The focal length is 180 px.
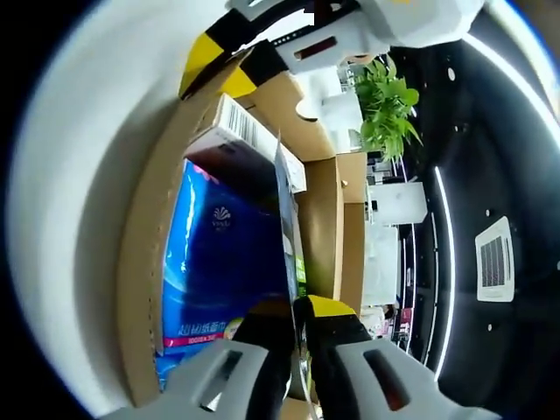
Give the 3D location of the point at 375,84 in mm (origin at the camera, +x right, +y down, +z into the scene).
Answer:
(261, -395, 422)

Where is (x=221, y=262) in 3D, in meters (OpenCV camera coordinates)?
(-0.037, 0.027, 0.092)

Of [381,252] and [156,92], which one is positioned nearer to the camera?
[156,92]

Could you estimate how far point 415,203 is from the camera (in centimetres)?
445.1

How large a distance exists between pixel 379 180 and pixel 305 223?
5.683 meters

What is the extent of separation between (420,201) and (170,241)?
225.93 inches

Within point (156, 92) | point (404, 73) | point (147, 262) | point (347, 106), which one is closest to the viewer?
point (147, 262)

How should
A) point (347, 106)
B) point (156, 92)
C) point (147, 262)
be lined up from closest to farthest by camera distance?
1. point (147, 262)
2. point (156, 92)
3. point (347, 106)

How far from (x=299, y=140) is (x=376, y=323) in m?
2.470

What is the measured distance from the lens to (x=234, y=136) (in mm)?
97

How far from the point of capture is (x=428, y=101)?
2755mm

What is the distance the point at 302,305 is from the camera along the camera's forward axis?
0.103m

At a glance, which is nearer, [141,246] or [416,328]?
[141,246]

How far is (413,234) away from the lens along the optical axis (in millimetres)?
4360

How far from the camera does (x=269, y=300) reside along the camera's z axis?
0.098 m

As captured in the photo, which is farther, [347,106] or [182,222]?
[347,106]

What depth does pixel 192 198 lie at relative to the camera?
8.1cm

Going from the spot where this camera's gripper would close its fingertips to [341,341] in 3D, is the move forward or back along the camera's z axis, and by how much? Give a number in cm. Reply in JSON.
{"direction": "back", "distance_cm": 6.8}

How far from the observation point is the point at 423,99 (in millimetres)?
2888

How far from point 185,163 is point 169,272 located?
0.053 m

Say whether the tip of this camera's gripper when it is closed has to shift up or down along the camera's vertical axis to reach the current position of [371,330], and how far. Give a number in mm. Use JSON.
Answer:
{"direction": "down", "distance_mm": 1403}

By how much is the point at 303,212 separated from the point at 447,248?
174.50 inches

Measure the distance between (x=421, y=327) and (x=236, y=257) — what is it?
18.866 ft

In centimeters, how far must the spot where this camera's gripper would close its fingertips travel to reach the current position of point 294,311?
3.9

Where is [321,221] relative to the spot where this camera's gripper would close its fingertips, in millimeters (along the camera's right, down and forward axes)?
(20, -46, 60)

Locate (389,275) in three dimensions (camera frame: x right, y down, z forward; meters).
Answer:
(0.563, 0.358, 0.902)

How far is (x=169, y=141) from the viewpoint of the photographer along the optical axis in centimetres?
8.8
